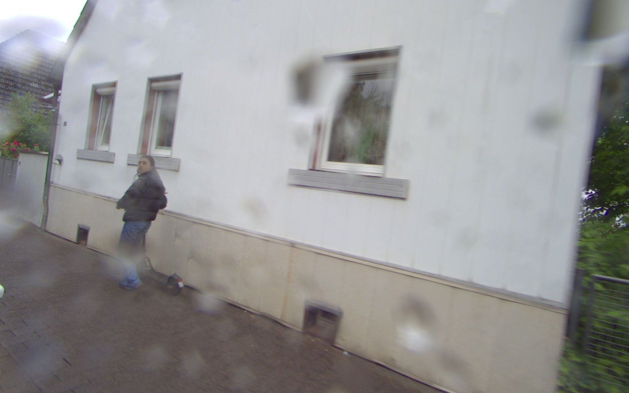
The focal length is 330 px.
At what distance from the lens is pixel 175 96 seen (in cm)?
606

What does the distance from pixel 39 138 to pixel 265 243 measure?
15.7m

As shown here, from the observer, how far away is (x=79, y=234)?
640 centimetres

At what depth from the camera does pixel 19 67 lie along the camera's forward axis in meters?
17.1

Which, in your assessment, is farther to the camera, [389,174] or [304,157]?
[304,157]

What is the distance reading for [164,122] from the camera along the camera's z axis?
6.03 metres

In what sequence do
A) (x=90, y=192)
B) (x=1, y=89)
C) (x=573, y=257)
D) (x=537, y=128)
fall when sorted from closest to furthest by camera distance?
(x=573, y=257), (x=537, y=128), (x=90, y=192), (x=1, y=89)

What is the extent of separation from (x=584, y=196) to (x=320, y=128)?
252 cm

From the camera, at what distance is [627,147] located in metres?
9.06

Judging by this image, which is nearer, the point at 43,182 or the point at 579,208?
the point at 579,208

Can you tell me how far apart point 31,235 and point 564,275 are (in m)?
8.84

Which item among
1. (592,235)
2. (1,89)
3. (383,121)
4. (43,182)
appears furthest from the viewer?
(1,89)

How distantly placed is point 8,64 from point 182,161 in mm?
18738

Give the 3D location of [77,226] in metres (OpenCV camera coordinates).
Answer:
(-4.61, 0.55, 6.47)

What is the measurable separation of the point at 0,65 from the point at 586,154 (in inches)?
913

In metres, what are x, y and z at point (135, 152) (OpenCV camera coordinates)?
(-3.05, -0.72, 5.69)

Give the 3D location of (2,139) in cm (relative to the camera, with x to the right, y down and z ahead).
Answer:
(-1357, -236, 1456)

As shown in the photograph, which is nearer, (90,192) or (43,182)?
(90,192)

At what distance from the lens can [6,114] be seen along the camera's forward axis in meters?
15.3

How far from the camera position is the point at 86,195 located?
637 centimetres

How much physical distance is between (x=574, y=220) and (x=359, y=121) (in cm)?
240

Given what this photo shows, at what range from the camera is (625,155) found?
28.0ft

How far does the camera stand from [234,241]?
165 inches
